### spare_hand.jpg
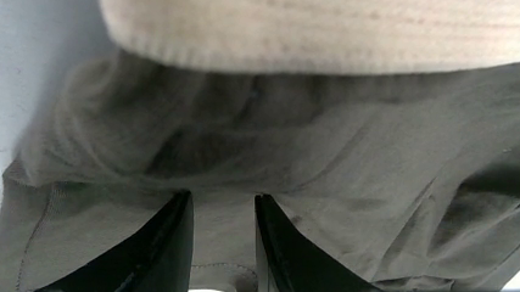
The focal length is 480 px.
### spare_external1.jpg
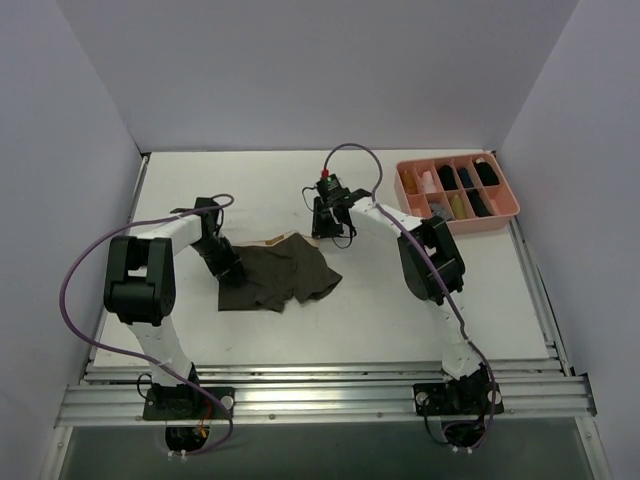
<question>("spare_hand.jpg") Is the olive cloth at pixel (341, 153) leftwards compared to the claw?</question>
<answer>no</answer>
